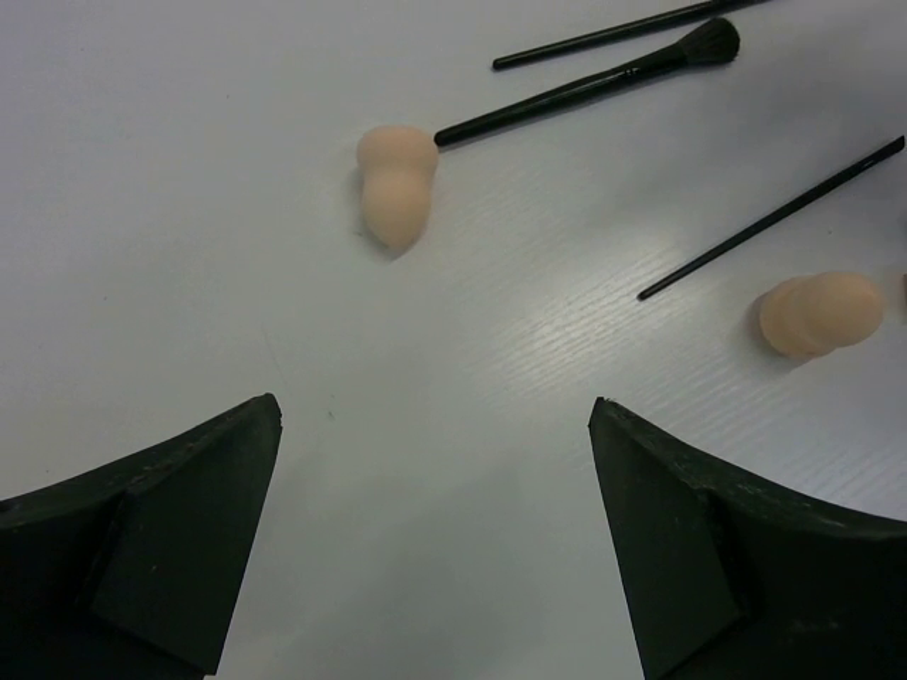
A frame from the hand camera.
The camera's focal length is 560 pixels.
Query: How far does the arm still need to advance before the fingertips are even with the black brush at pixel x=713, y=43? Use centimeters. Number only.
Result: 22.6
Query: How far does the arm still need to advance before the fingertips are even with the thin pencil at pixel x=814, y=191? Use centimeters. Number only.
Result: 15.8
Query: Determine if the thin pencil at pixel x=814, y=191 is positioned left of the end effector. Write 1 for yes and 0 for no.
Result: 0
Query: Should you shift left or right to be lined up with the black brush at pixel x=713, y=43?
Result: right
